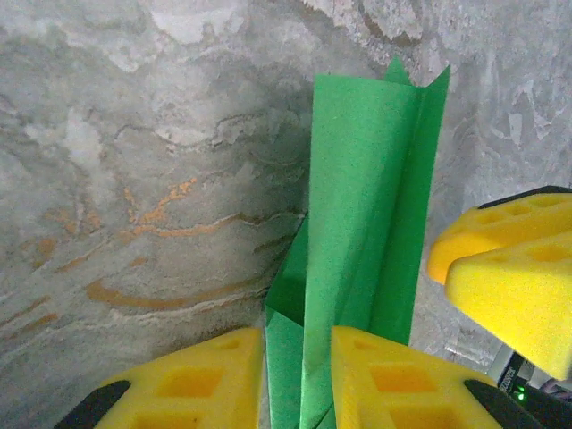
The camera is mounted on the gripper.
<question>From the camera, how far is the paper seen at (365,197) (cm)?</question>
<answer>About 9.4 centimetres from the camera.</answer>
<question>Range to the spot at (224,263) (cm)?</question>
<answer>Somewhere near 8.7 centimetres.</answer>
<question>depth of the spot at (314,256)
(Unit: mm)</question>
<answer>It's 83 millimetres away.</answer>
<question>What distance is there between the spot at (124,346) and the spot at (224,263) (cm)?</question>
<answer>Somewhere around 2.8 centimetres.</answer>
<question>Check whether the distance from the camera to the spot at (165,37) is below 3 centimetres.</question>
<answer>No</answer>
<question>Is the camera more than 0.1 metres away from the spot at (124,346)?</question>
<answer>No</answer>
